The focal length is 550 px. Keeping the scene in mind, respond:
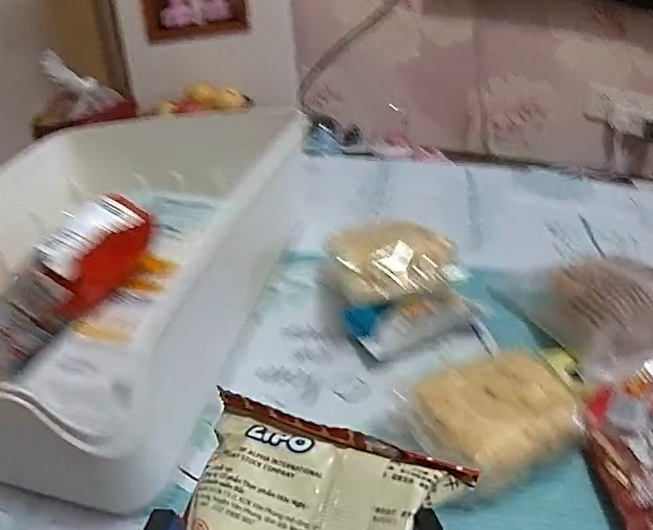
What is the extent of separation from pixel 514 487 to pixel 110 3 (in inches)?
127.42

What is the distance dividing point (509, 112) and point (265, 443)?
1.34 metres

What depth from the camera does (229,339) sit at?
0.932ft

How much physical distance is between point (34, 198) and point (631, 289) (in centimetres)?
45.2

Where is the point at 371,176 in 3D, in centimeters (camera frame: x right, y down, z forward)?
(4.3, -8.5, 51.4)

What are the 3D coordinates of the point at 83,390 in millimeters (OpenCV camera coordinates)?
(-91, 45, 186)

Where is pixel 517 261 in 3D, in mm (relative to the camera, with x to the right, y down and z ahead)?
(137, -7, 376)

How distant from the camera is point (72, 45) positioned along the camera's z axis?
2.46 metres

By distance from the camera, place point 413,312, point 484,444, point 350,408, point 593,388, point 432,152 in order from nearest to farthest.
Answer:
point 484,444, point 593,388, point 350,408, point 413,312, point 432,152

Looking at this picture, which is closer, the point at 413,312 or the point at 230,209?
the point at 230,209

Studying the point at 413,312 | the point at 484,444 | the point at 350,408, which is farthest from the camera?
the point at 413,312

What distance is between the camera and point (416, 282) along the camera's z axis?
0.940ft

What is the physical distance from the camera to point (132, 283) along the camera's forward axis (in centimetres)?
25.2

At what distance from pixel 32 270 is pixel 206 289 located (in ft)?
0.26

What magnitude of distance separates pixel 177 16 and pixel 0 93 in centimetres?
130.0

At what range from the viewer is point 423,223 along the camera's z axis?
428 mm

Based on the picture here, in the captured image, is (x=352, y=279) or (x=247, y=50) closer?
(x=352, y=279)

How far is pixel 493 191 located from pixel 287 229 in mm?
208

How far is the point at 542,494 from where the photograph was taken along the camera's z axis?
0.21 meters

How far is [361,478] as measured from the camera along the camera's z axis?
11.3cm

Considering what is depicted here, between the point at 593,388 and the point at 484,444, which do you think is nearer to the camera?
the point at 484,444

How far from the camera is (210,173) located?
0.45 meters

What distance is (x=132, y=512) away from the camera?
210 mm
